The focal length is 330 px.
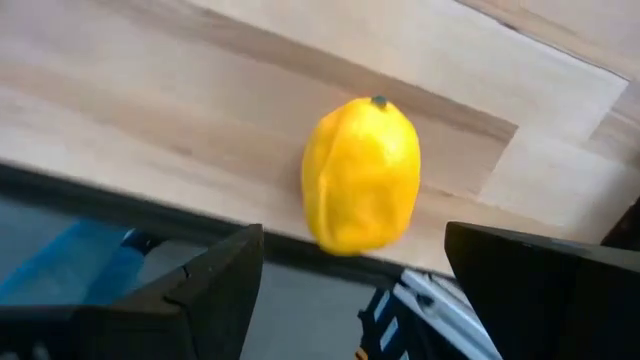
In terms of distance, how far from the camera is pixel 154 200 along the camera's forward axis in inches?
6.39

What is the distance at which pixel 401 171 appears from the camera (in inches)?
4.41

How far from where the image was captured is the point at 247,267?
8.9cm

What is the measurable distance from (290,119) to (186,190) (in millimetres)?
64

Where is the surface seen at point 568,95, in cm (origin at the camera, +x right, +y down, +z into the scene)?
(11.3, -4.0, 15.0)

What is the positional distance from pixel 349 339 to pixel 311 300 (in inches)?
1.69

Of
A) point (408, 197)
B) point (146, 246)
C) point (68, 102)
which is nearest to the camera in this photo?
point (408, 197)

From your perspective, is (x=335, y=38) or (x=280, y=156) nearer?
(x=335, y=38)

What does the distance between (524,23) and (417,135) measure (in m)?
0.063

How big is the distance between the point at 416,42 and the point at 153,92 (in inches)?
4.53

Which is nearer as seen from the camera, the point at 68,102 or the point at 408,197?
the point at 408,197

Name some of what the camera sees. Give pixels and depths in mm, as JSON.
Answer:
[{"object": "yellow lemon", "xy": [361, 175], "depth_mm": 111}]

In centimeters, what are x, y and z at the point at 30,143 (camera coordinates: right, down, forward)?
(-13.6, -1.7, 14.7)

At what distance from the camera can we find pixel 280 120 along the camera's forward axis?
14.8cm

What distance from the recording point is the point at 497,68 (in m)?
0.143

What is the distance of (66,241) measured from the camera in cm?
16.9

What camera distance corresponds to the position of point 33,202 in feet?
0.519

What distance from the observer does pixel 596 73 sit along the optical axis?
14.6 centimetres
